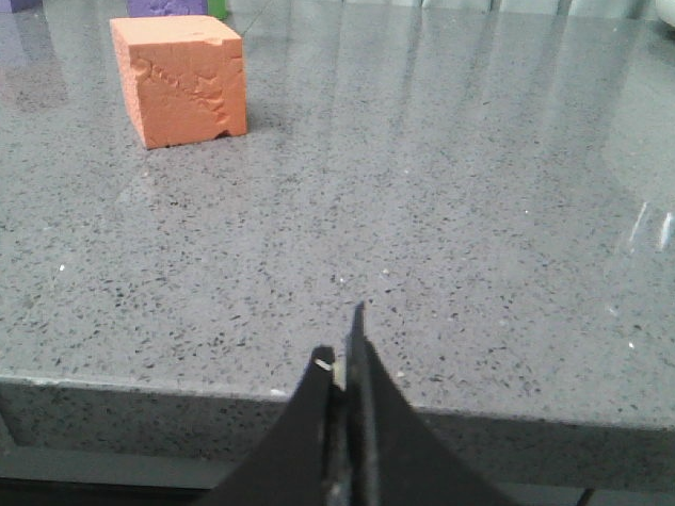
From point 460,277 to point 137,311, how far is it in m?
0.13

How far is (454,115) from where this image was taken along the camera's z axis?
37.8 cm

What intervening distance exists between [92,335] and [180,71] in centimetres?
16.6

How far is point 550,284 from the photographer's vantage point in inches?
8.90

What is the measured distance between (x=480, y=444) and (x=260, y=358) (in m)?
0.08

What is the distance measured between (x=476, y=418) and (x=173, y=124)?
0.23m

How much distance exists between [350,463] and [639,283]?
7.44 inches

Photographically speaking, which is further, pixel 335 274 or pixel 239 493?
pixel 335 274

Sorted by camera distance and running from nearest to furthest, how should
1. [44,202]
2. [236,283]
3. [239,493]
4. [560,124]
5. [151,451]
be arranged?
[239,493]
[151,451]
[236,283]
[44,202]
[560,124]

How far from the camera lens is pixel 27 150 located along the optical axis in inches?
11.83

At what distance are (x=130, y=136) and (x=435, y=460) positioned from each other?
304mm

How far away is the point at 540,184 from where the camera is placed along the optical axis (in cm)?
29.9

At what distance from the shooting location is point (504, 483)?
0.19 meters

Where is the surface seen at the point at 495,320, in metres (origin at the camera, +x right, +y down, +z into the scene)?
(0.062, 0.026, 0.206)

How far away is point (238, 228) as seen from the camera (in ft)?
0.81

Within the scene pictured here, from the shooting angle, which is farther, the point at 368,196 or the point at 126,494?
the point at 368,196

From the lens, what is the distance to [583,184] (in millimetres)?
302

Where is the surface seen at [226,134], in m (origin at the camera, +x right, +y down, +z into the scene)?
(-0.069, -0.074, 0.327)

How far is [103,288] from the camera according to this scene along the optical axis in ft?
0.69

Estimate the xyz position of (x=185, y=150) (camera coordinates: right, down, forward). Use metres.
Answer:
(-0.091, -0.061, 0.311)

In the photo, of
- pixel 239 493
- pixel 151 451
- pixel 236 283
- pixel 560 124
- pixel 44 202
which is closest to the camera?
pixel 239 493

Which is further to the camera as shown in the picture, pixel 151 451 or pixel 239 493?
pixel 151 451

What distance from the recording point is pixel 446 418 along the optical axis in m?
0.17
